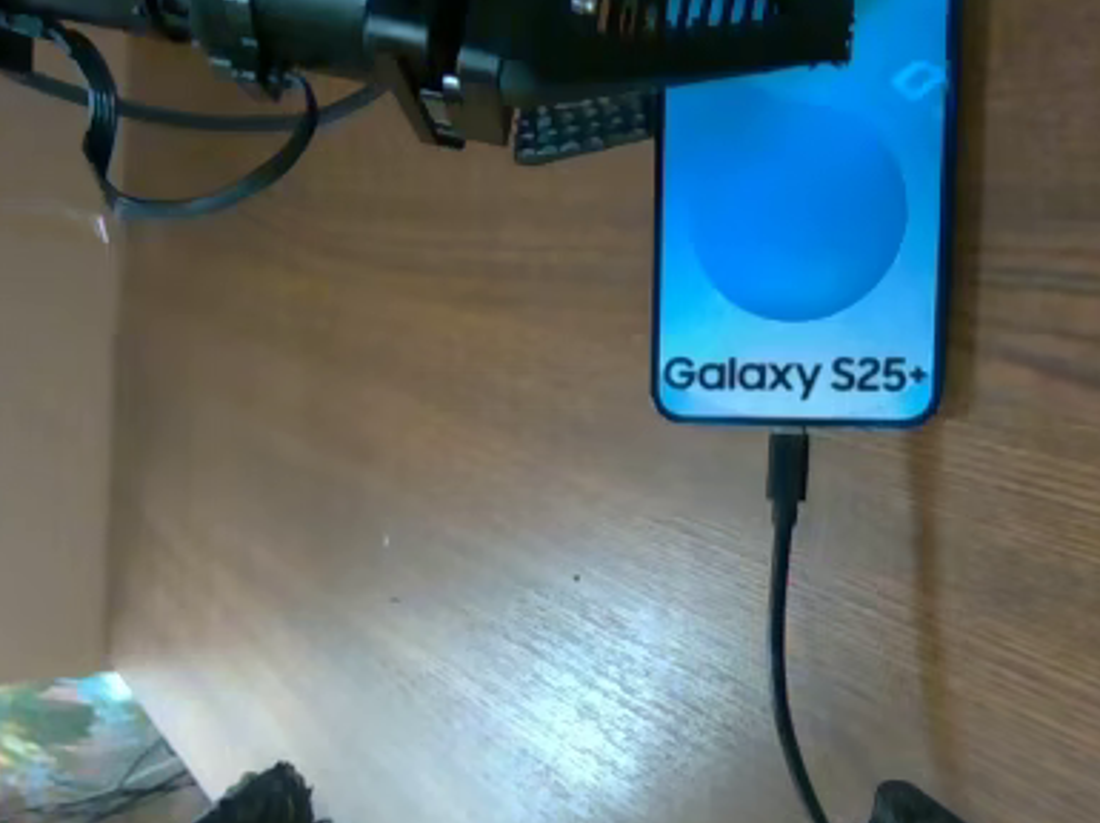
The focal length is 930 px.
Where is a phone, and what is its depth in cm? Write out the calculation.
Location: (804, 241)
Edges: (657, 192), (948, 199)
Span in the image = √((948 − 657)² + (199 − 192)²) = 291 px
Real span ≈ 8.0 cm
Distance = focal length × real span ÷ span in the image = 930 × 8.0 ÷ 291 = 25.6 cm
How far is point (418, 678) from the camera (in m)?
0.44
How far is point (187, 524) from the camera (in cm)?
67.1
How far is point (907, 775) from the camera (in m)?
0.25
